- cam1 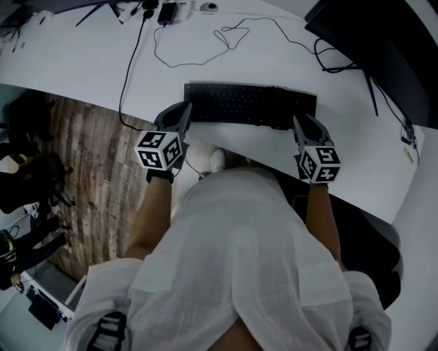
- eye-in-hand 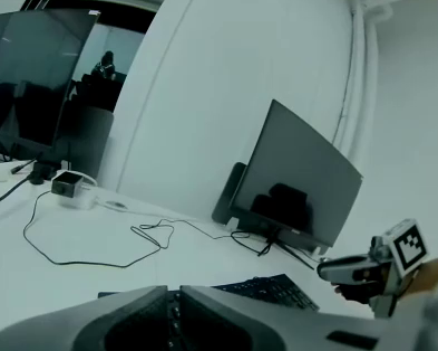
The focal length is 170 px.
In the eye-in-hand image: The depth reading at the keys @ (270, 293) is 0.277 m.
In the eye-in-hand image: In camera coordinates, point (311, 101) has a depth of 0.885 m.
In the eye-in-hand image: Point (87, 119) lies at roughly 0.411 m from the camera.
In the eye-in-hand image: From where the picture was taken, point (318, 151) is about 0.604 m away.
